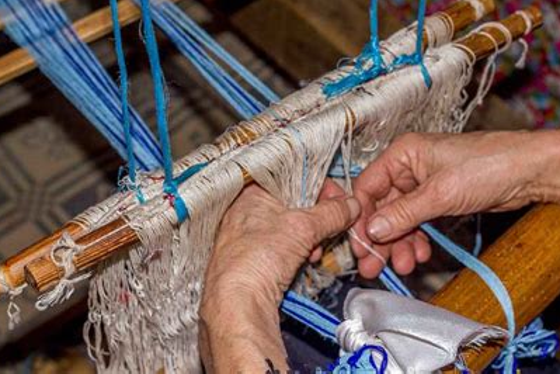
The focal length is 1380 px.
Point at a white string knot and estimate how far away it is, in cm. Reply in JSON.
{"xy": [68, 267], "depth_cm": 103.2}
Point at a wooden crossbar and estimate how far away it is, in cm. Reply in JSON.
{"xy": [127, 235], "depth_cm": 105.2}
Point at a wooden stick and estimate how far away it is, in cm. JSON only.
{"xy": [75, 228], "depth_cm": 105.4}
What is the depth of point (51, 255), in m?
1.032
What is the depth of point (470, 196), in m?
1.210
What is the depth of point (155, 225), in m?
1.065
